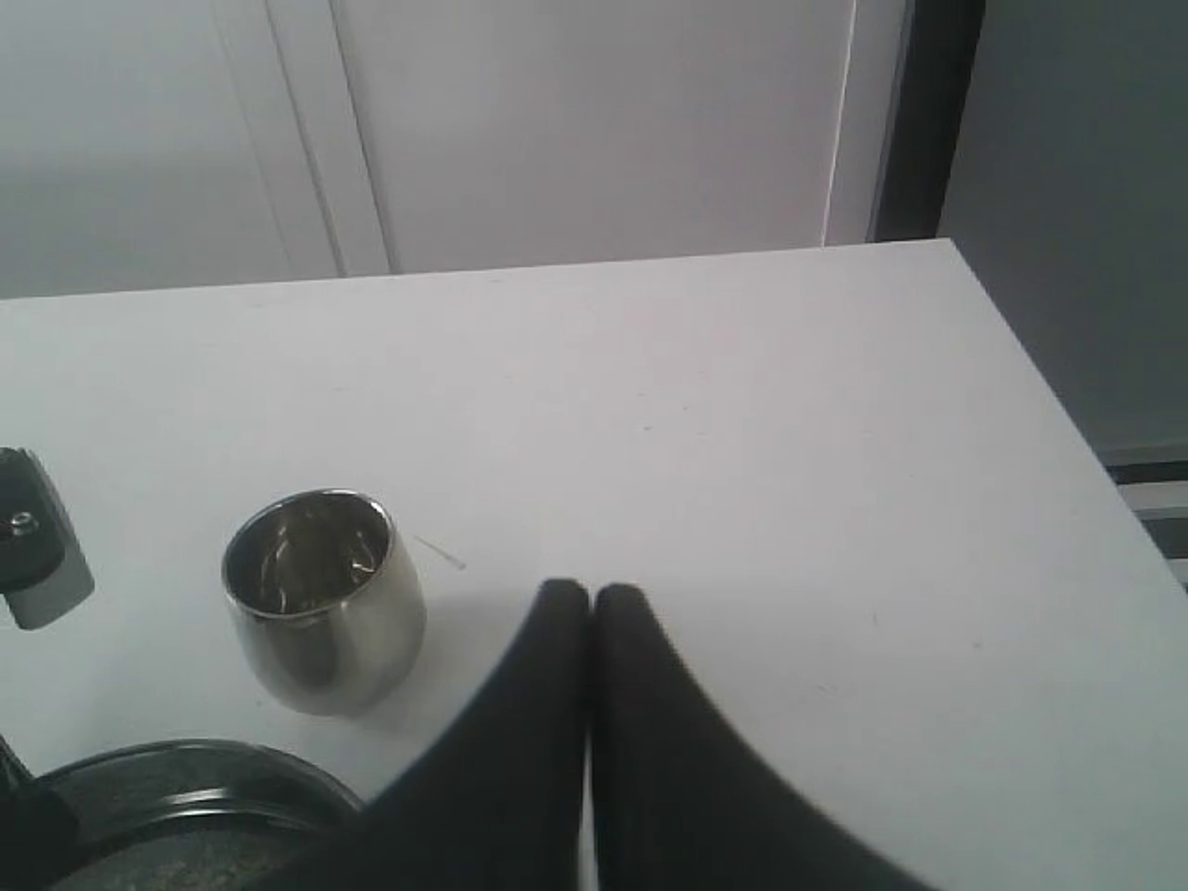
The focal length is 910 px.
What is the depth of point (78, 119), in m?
1.082
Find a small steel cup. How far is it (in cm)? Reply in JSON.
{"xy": [320, 576], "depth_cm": 41.0}
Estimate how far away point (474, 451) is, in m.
0.537
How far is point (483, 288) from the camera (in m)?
0.679
